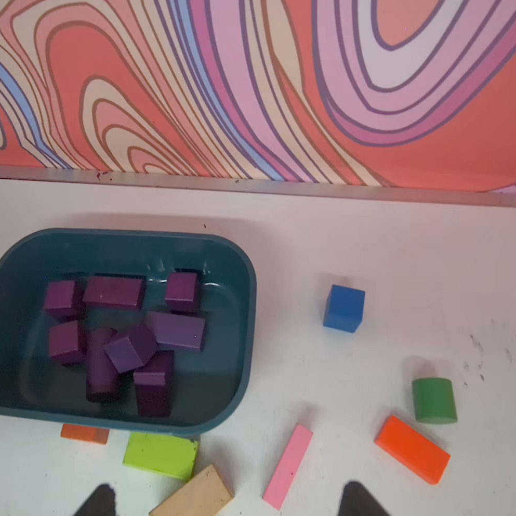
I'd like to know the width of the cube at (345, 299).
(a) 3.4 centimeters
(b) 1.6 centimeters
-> (a)
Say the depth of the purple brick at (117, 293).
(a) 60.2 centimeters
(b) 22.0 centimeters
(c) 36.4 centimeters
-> (c)
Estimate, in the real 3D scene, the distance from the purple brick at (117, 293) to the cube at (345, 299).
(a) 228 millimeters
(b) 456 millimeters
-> (a)
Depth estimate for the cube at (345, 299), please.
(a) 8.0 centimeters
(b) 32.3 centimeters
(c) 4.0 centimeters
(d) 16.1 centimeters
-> (b)
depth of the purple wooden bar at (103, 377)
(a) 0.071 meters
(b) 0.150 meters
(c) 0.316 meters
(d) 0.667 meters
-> (c)
